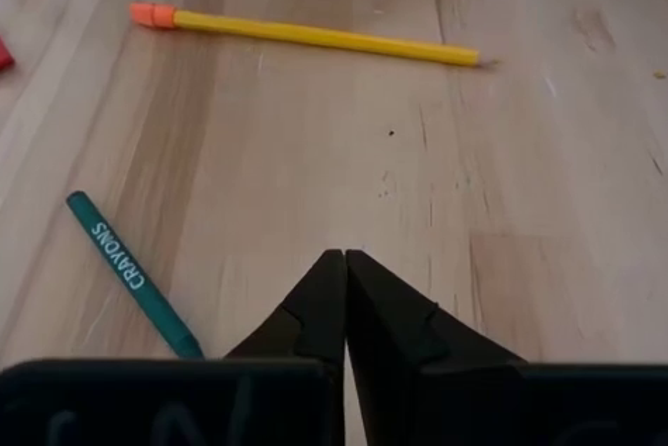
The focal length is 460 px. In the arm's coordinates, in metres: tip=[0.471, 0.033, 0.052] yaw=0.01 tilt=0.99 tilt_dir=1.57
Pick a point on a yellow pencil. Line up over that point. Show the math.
Yellow pencil: at (307, 35)
Where the gripper would land: (339, 349)
Gap right in the picture: about -0.011 m
Gap up in the picture: about 0.150 m
Picture right, in the arm's axes = (cos(yaw), sin(yaw)) = (cos(0.01), sin(0.01)) = (1.000, 0.010)
Picture up, in the arm's axes = (-sin(yaw), cos(yaw)) = (-0.010, 1.000)
Move = gap right * picture right + gap up * picture up = -0.011 * (1.000, 0.010) + 0.150 * (-0.010, 1.000) = (-0.012, 0.150) m
Target = tip + move = (0.471, 0.033) + (-0.012, 0.150) = (0.459, 0.183) m
Length of the move = sqrt((-0.012)^2 + 0.150^2) = 0.150 m
Lined up to begin with (within 0.02 m)? 0.150 >= 0.02, so no
